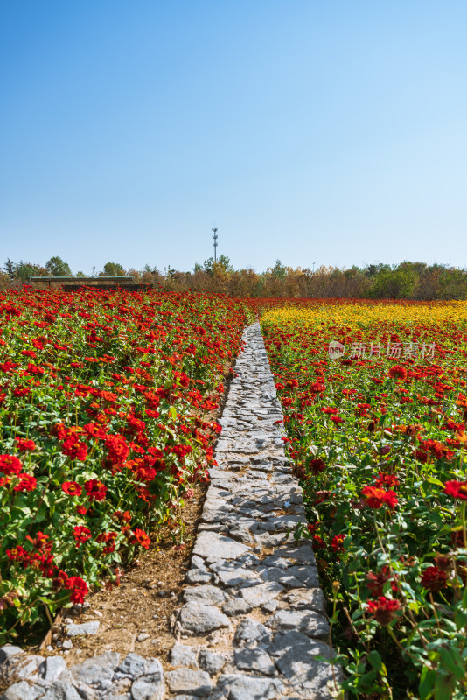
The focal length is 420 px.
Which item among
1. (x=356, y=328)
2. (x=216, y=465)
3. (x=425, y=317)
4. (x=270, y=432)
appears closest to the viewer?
(x=216, y=465)

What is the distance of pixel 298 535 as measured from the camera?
2.98m

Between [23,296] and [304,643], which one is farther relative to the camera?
[23,296]

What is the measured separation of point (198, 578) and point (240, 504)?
0.97m

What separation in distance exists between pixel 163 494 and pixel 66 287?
14165mm

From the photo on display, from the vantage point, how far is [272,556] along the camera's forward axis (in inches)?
114

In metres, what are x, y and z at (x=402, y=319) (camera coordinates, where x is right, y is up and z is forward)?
(6.00, 1.07, 14.74)

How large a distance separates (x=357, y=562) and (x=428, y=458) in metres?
0.87

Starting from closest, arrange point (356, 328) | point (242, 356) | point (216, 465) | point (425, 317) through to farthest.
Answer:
point (216, 465)
point (242, 356)
point (356, 328)
point (425, 317)

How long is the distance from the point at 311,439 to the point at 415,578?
1.93 metres

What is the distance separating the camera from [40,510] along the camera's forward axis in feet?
7.24

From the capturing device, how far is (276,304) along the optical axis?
21.6m

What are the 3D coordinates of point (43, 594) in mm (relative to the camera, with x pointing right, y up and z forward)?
(-991, -1274, 2168)

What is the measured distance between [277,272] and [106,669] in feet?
127

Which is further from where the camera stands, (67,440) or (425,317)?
(425,317)

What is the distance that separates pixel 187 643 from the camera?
2.15m

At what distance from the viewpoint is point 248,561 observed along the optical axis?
9.30ft

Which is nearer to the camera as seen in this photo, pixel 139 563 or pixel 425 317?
pixel 139 563

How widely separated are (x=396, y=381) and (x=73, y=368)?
12.5ft

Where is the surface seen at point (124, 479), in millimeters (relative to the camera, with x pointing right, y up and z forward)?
(-744, -887, 2842)

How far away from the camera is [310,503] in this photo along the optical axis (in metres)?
3.61

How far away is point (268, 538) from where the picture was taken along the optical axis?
309 cm

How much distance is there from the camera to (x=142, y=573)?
278 centimetres
